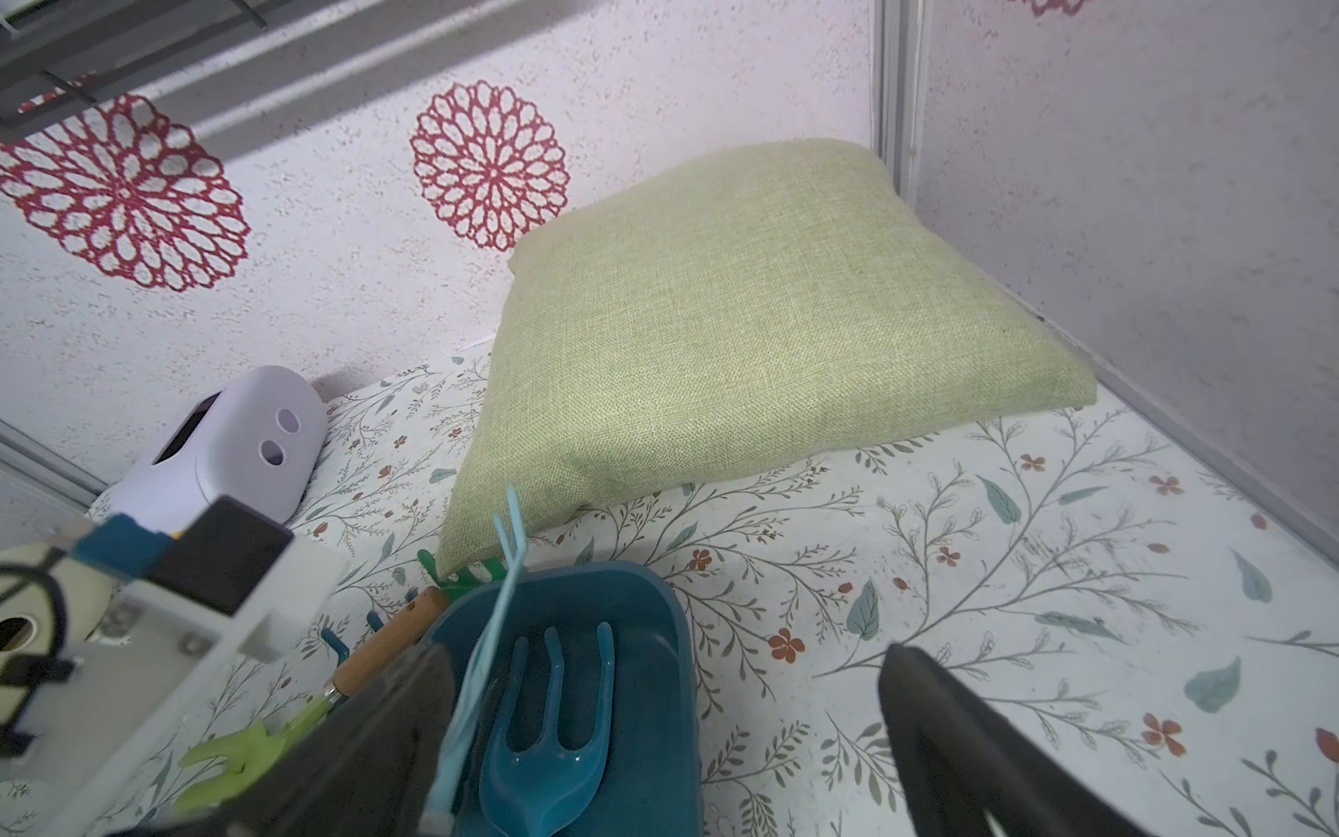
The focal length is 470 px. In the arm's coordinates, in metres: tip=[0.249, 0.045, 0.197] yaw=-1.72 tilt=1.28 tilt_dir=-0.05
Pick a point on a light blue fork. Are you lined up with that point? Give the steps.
Light blue fork: pixel (537, 786)
Spot straight below the gripper: (792, 824)
Offset right in the image ≈ -0.126 m
Offset up in the image ≈ 0.014 m
Image right, in the arm's axes = (cos(yaw), sin(yaw)) = (cos(-1.72), sin(-1.72)) = (-0.149, -0.989)
Image up, in the arm's axes = (-sin(yaw), cos(yaw)) = (0.989, -0.149)
Move = offset right × image right + offset up × image up = -0.126 × (-0.149, -0.989) + 0.014 × (0.989, -0.149) = (0.033, 0.123) m
Goal = tip + move = (0.249, 0.045) + (0.033, 0.123) = (0.282, 0.168) m
Length of the move = √(0.033² + 0.123²) = 0.127 m
Lined up (within 0.02 m)? 0.127 ≥ 0.02, so no
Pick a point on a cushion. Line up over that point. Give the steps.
Cushion: pixel (741, 318)
Spot straight below the gripper: (792, 824)
Offset right in the image ≈ 0.024 m (as if seen from straight overhead; perspective puts the point's pixel left of the landing spot)
Offset up in the image ≈ 0.219 m
Image right, in the arm's axes = (cos(yaw), sin(yaw)) = (cos(-1.72), sin(-1.72)) = (-0.149, -0.989)
Image up, in the arm's axes = (-sin(yaw), cos(yaw)) = (0.989, -0.149)
Move = offset right × image right + offset up × image up = 0.024 × (-0.149, -0.989) + 0.219 × (0.989, -0.149) = (0.213, -0.056) m
Goal = tip + move = (0.249, 0.045) + (0.213, -0.056) = (0.462, -0.011) m
Length of the move = √(0.213² + (-0.056)²) = 0.220 m
Lined up before moving (within 0.02 m)? 0.220 ≥ 0.02, so no
